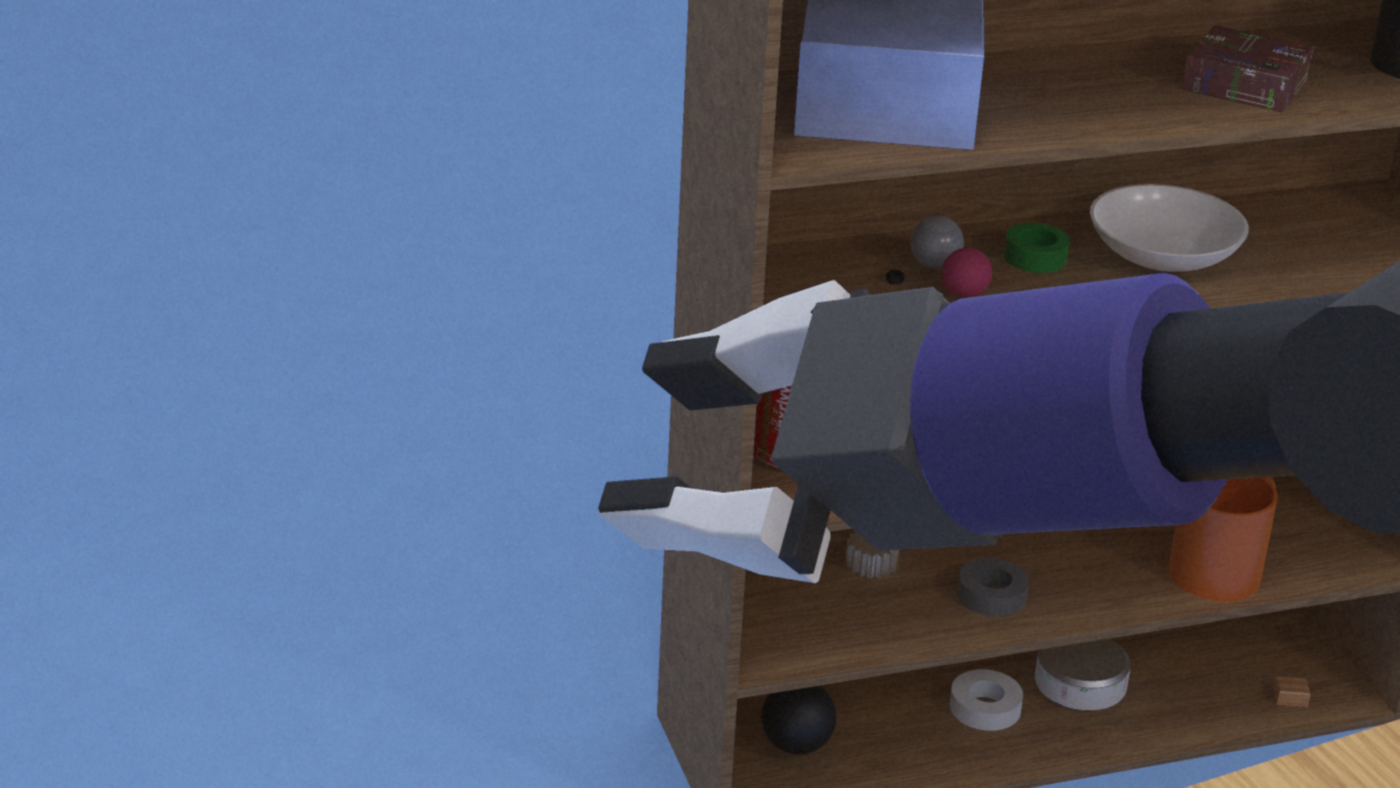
Distance of the point at (545, 453) relative to the point at (921, 647)?
a) 1.4 ft
b) 2.2 ft
b)
Checking: how far is the point at (943, 313) from the point at (905, 534)?
a) 0.5 ft
b) 0.2 ft
b)
Work out how far the point at (905, 534) is from the camera's viewpoint.
a) 1.5 ft
b) 2.3 ft
c) 0.7 ft
d) 1.0 ft
b)
Hey, which is nearer the camera, the point at (545, 453) or the point at (661, 25)?
a) the point at (661, 25)
b) the point at (545, 453)
b)
The point at (1364, 763) from the point at (247, 42), distance?
a) 8.9 ft
b) 6.0 ft
a)
Tell me the distance from the viewpoint to the point at (921, 647).
a) 4.0 ft
b) 2.4 ft
c) 1.4 ft
d) 6.8 ft
d)
